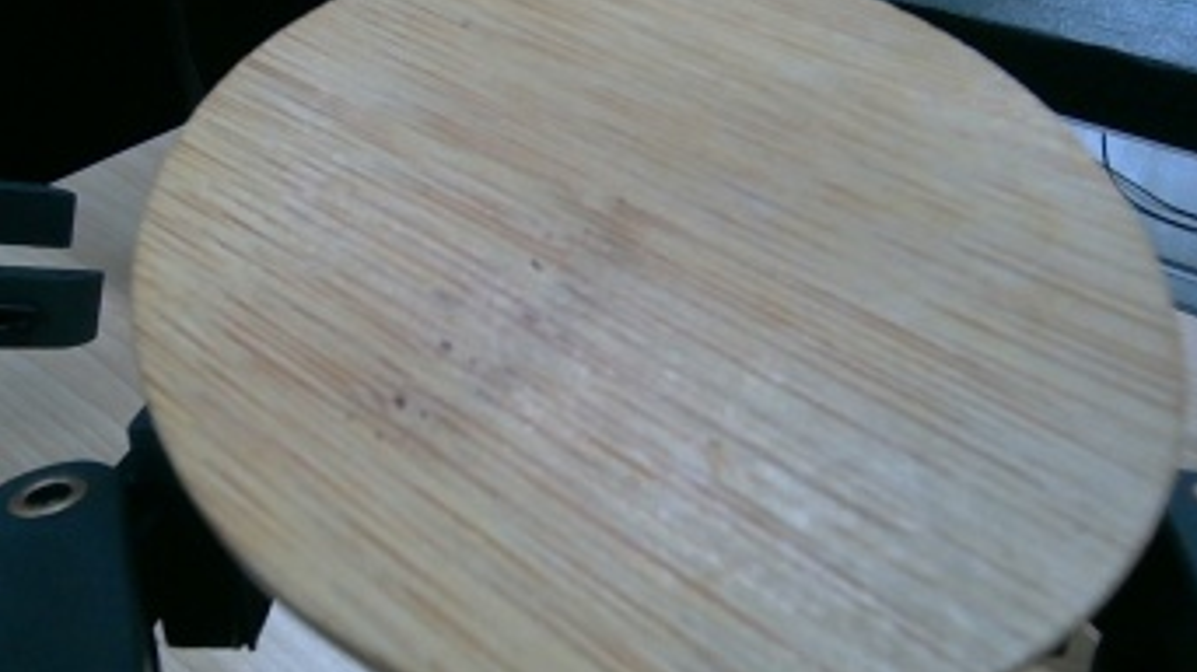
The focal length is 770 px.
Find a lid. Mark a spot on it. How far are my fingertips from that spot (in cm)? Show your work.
Where the fingertips would meet: pixel (573, 332), depth ≈ 11.2 cm
Lid: pixel (649, 323), depth ≈ 6.9 cm
Ahead = object depth - fingertip depth = 6.9 - 11.2 = -4.3 cm
Right of the fingertips ≈ 0.3 cm
Down from the fingertips ≈ -0.3 cm
Distance = sqrt(ahead^2 + right^2 + down^2) = sqrt((-4.3)^2 + 0.3^2 + (-0.3)^2) = 4.3 cm
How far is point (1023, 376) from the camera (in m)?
0.065
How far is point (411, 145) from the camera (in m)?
0.082
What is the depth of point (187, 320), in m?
0.070
